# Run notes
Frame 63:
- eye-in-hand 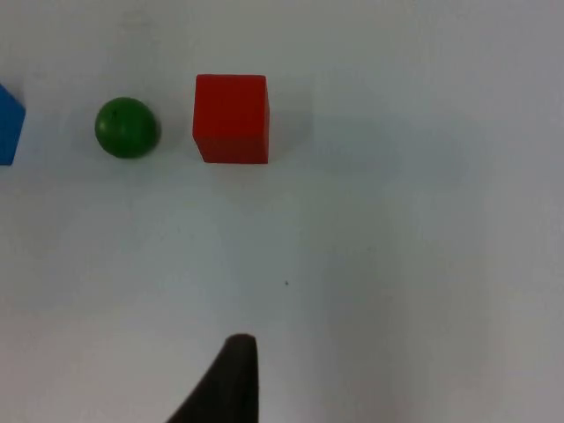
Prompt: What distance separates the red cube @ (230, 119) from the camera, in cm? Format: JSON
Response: {"estimate_cm": 35.7}

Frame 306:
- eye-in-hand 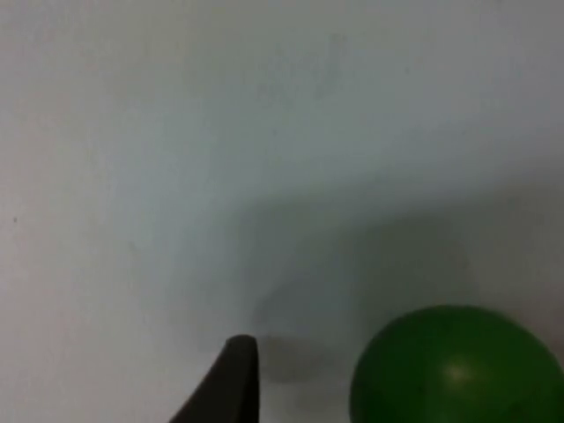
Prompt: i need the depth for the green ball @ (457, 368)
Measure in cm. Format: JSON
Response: {"estimate_cm": 10.6}

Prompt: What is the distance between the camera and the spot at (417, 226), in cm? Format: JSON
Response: {"estimate_cm": 12.6}

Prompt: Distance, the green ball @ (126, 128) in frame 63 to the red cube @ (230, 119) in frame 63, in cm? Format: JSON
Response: {"estimate_cm": 7.7}

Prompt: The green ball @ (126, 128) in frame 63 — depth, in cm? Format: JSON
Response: {"estimate_cm": 37.7}

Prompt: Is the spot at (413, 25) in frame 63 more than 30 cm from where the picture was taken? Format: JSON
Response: {"estimate": true}

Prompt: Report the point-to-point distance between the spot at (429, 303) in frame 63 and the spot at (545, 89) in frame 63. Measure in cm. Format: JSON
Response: {"estimate_cm": 19.3}

